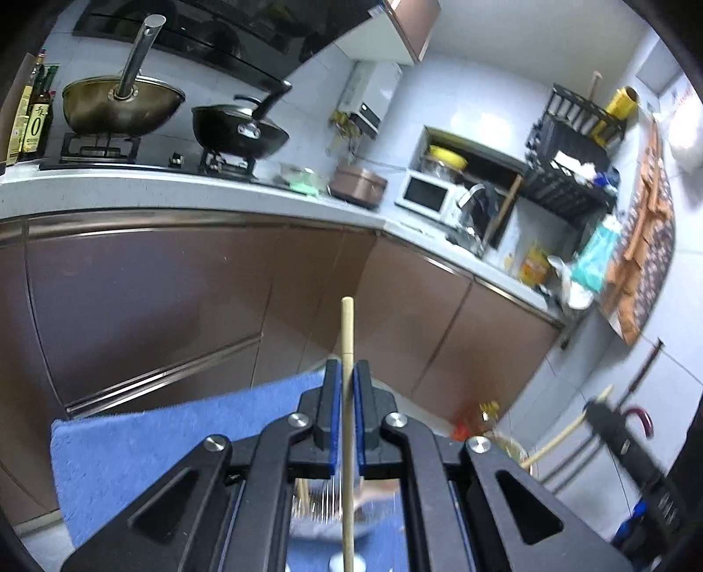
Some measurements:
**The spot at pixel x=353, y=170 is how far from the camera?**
137.4 centimeters

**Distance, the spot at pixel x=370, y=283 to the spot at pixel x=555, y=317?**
82.2 centimeters

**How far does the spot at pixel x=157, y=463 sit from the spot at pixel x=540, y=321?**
122.2 centimeters

